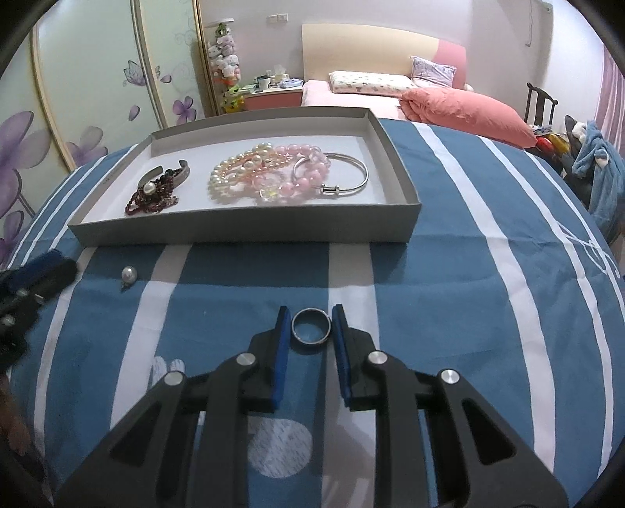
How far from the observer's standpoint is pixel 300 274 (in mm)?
150

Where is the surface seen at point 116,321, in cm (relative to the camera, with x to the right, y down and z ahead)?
(-14.4, 4.9, 12.8)

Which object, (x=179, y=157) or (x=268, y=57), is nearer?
(x=179, y=157)

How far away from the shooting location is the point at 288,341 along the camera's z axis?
0.101m

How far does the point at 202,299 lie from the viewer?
0.462 ft

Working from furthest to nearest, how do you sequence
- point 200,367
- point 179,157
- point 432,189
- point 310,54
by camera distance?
point 310,54 → point 179,157 → point 432,189 → point 200,367

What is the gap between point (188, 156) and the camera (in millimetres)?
272

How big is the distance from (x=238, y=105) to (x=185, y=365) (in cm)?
217.1

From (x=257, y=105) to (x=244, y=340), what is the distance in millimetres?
2018

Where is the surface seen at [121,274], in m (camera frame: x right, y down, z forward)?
(-0.160, 0.017, 0.154)

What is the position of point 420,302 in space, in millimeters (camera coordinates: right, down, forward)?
(66, 29, 134)

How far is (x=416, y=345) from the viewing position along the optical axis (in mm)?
117

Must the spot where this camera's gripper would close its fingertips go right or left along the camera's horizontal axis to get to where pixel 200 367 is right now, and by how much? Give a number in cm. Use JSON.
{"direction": "left", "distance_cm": 6.3}

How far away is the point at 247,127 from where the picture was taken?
0.284 meters

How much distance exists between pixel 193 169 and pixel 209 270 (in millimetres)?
160

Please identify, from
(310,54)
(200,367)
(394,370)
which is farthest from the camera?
(310,54)

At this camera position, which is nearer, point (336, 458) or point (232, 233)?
point (336, 458)

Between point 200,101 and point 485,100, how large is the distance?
212.8 centimetres

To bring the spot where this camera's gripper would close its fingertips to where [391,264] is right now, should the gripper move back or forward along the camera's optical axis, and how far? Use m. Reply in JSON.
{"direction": "forward", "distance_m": 0.023}

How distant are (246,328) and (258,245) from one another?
61mm

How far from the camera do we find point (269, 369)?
0.247 feet

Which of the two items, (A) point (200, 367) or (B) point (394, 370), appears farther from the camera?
(A) point (200, 367)

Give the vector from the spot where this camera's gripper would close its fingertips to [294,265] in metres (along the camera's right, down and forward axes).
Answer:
(-0.012, -0.030, 0.026)

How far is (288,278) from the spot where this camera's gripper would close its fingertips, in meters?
0.033

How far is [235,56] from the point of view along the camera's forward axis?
143.3 cm

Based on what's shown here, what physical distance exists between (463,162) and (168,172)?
35.7cm

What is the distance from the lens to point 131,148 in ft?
1.151
